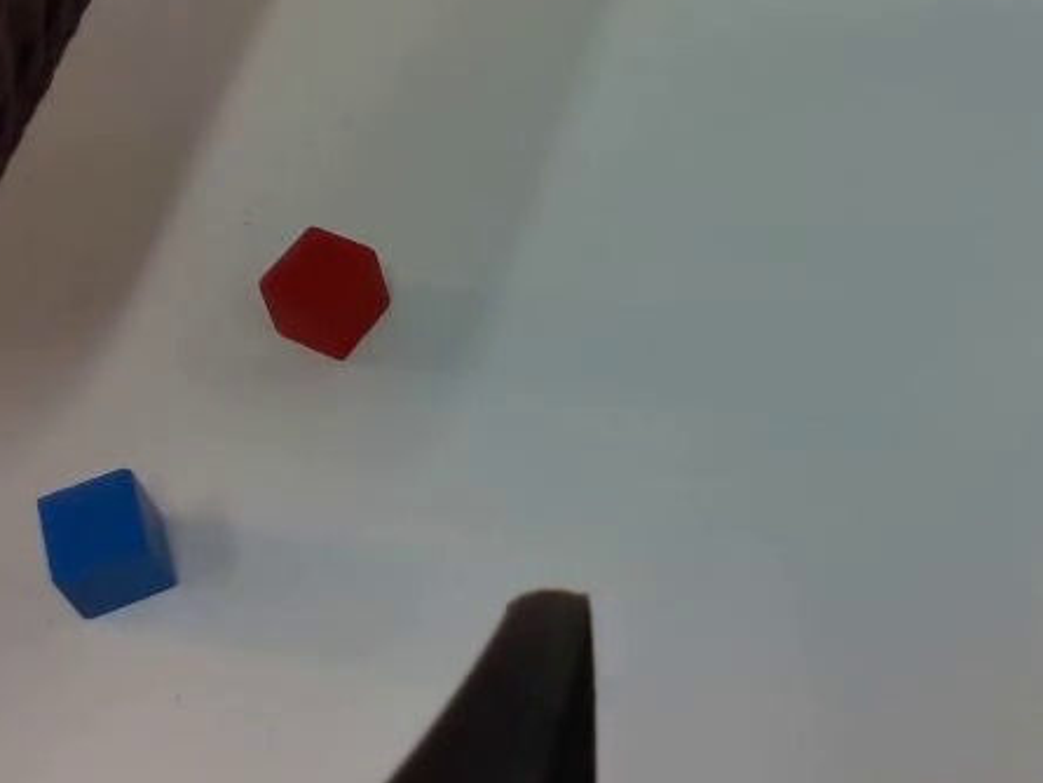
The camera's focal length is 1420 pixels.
I'm wondering whether the red block near (324, 294) is less wide than 1.6 centimetres. (Y/N)
N.
In three-dimensional space, how far apart are the red block near (324, 294) and the small blue block near (106, 540)? Roughly is fine. Spell it out.
Eleven centimetres.
What depth does the camera see the small blue block near (106, 540) at? Roughly is fine. Spell it out.
Forty-two centimetres.
